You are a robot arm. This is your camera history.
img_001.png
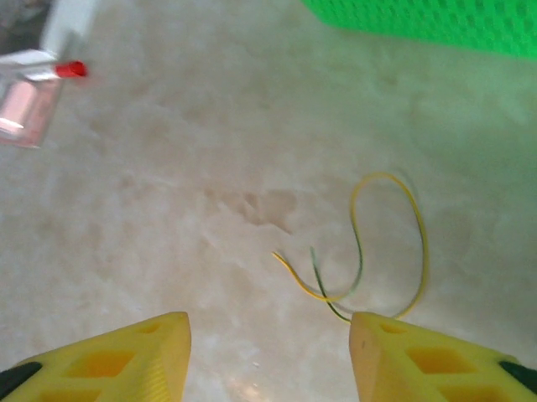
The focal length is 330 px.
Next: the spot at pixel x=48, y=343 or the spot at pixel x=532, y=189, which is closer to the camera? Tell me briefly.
I'd say the spot at pixel x=532, y=189.
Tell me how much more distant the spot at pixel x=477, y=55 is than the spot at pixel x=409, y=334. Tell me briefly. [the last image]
That's about 4.2 in.
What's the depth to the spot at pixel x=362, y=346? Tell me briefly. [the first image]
Roughly 3.3 in from the viewpoint.
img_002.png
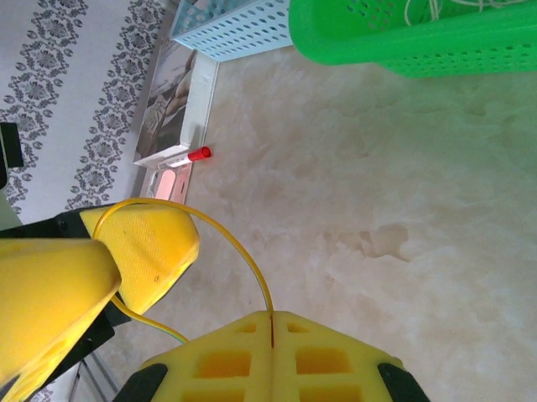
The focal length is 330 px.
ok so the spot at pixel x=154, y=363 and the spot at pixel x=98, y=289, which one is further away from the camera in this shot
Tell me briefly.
The more distant is the spot at pixel x=98, y=289.
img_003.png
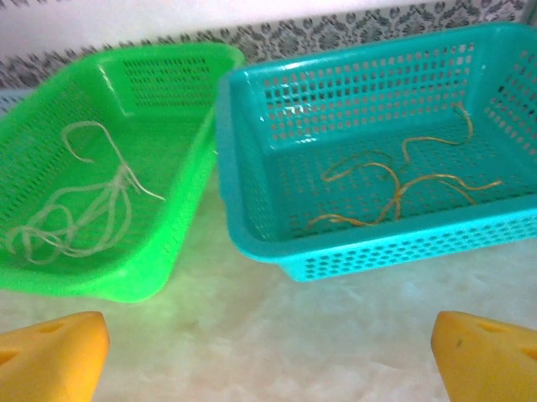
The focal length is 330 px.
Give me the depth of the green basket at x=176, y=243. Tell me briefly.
It's about 12.5 in away.
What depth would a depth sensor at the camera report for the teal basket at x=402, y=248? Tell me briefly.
Somewhere near 10.4 in.
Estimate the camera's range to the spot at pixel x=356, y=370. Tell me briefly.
Around 9.9 in.
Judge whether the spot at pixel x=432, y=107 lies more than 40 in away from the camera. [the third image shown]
no
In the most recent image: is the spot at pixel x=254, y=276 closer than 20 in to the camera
yes
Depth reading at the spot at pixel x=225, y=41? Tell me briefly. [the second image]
Depth: 16.8 in.
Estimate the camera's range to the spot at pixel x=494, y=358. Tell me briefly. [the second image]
It's roughly 7.2 in from the lens.
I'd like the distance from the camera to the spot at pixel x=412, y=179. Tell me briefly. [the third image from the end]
Estimated at 7.2 in.
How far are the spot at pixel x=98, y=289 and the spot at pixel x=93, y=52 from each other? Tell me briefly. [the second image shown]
approx 26.9 in
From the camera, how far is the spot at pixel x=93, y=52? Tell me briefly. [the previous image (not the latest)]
Its depth is about 24.6 in.
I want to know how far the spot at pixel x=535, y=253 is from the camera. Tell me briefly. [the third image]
Estimated at 11.6 in.
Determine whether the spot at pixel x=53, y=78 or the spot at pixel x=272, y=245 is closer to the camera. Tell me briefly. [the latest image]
the spot at pixel x=272, y=245
